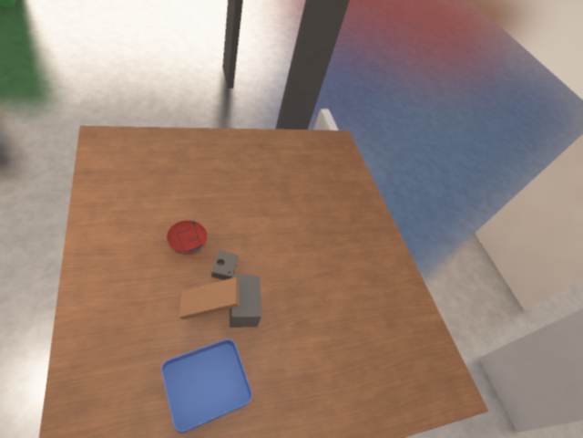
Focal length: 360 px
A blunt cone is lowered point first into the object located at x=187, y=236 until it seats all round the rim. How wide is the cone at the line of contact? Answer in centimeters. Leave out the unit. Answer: 11.5
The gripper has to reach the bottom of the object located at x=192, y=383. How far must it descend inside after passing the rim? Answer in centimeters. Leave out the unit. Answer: 3.2
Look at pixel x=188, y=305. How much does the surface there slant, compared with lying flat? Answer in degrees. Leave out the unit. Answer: 32
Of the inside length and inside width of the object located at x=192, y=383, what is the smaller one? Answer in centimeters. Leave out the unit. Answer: 15.6
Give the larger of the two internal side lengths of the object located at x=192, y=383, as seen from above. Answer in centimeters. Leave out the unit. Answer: 17.8
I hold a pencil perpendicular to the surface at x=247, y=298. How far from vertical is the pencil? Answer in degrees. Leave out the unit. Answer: 0
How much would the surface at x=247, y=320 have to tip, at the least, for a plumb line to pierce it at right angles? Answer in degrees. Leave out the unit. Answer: 89
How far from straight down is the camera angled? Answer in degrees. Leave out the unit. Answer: 40
